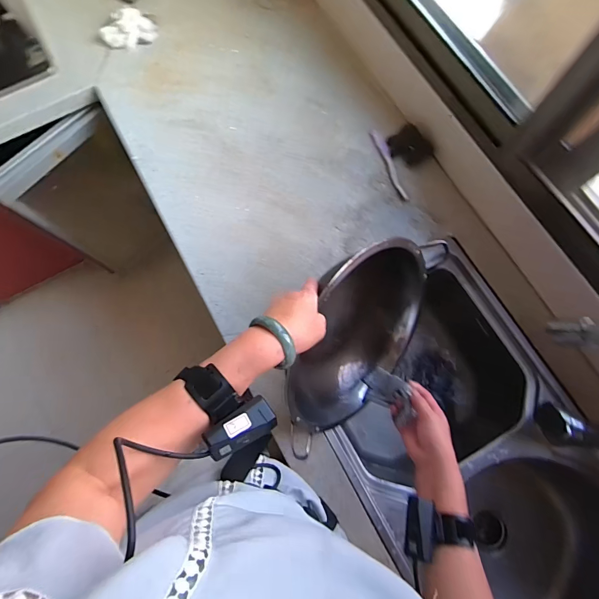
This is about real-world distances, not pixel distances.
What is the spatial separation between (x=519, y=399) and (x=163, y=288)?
139.3 cm

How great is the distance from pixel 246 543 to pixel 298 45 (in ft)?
3.38

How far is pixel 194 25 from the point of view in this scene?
34.95 inches

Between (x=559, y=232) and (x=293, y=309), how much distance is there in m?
0.50

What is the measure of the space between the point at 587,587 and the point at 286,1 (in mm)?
1451

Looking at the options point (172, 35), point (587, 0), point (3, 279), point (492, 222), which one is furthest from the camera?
point (3, 279)

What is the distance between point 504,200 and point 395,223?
20.6cm

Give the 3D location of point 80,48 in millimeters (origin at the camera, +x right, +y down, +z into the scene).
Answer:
(-535, -612, 880)

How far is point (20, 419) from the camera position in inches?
62.13

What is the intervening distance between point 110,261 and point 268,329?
136.2 centimetres

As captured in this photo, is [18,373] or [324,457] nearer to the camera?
[324,457]

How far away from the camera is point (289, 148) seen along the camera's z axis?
32.64 inches

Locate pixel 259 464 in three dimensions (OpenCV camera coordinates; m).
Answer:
(-0.054, 0.221, 0.484)

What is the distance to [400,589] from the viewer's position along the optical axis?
11.52 inches

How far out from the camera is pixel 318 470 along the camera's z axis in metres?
0.63

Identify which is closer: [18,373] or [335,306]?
[335,306]

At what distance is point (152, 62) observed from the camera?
2.853 feet

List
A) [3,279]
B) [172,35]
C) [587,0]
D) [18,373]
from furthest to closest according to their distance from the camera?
[18,373], [3,279], [172,35], [587,0]

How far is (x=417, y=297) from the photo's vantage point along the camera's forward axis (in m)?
0.67

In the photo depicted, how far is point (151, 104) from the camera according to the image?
84.3cm

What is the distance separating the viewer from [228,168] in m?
0.81

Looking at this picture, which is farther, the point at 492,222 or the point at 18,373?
the point at 18,373

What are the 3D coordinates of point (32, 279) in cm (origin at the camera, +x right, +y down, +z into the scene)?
(-108.2, -8.0, 146.0)
